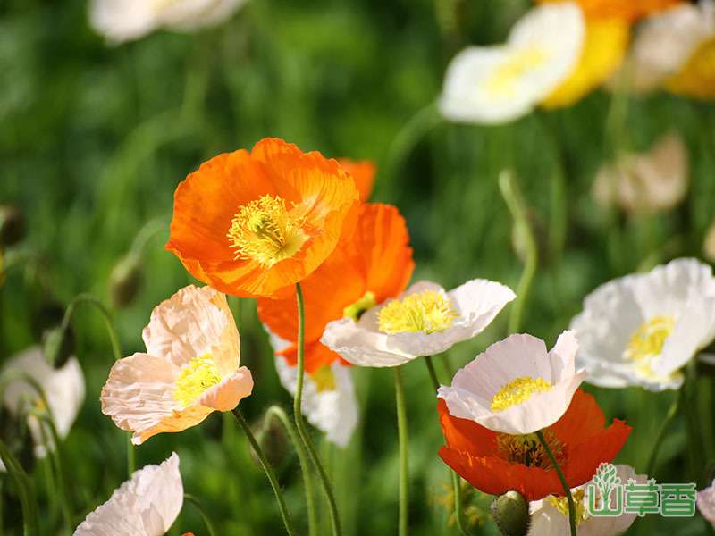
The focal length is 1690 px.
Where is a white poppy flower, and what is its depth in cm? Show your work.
Pixel: (417, 322)
Edges: (326, 346), (512, 294)
Span in pixels = √((512 - 326)² + (346 - 294)²) = 193 px
Actual span ≈ 7.9 cm
Distance from the camera = focal length × actual span / span in pixels = 1690 × 7.9 / 193 = 69.2 cm
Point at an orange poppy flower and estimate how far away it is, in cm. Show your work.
Pixel: (528, 453)
Edges: (442, 458), (626, 439)
Span in pixels = √((626 - 442)² + (458 - 439)²) = 185 px
Actual span ≈ 7.1 cm
Distance from the camera = focal length × actual span / span in pixels = 1690 × 7.1 / 185 = 64.9 cm
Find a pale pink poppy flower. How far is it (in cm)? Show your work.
Pixel: (179, 367)
Edges: (127, 430), (229, 310)
Span in pixels = √((229 - 127)² + (430 - 310)²) = 157 px
Actual span ≈ 6.3 cm
Distance from the camera = focal length × actual span / span in pixels = 1690 × 6.3 / 157 = 67.8 cm
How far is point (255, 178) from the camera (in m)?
0.71
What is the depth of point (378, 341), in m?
0.69
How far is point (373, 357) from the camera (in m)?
0.67
